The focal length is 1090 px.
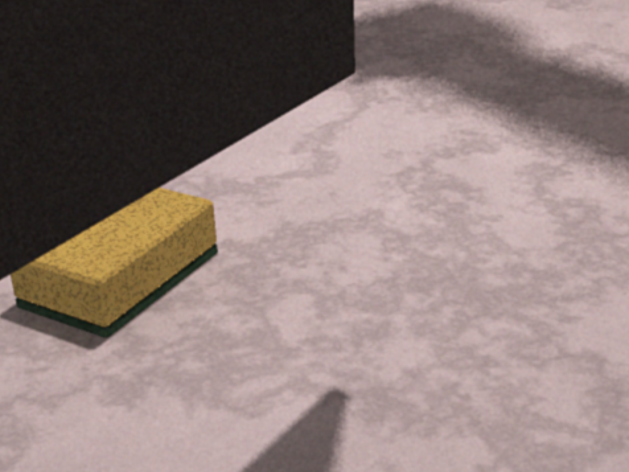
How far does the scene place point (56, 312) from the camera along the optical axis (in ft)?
1.835

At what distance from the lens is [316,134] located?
0.761m

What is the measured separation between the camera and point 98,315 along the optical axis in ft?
1.773

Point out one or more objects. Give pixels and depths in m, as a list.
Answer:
- sponge (120, 263): 0.545 m

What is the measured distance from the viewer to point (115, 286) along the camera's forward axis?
21.33 inches

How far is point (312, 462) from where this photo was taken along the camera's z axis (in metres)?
0.460

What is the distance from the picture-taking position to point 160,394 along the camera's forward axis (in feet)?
1.656

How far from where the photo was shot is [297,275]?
59.5 cm

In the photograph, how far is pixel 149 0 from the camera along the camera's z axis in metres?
0.356
